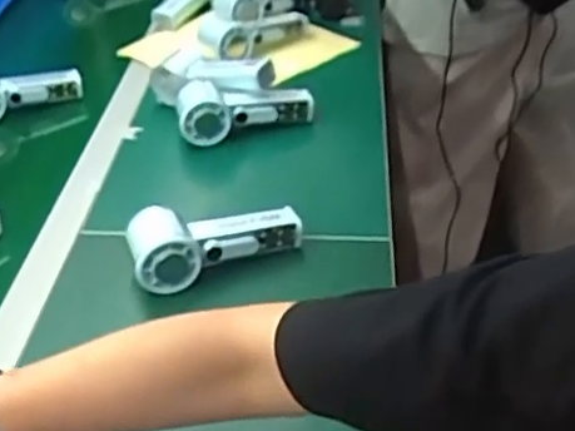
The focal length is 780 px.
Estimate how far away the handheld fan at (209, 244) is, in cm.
67.0
